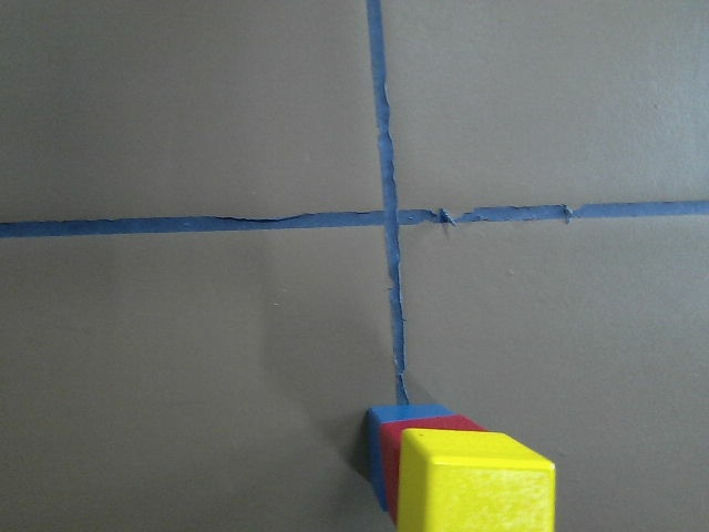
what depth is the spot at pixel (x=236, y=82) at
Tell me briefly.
Roughly 13.7 inches from the viewpoint.

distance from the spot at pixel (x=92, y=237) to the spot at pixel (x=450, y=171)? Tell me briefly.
About 9.5 inches.

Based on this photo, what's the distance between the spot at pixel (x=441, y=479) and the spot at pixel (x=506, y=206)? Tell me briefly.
About 8.6 inches apart.

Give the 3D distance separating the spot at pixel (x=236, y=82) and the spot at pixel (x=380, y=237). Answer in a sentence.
My estimate is 5.6 inches.

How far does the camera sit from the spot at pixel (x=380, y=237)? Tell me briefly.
Roughly 13.8 inches.

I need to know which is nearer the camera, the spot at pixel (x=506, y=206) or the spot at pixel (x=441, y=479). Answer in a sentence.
The spot at pixel (x=441, y=479) is the nearer one.

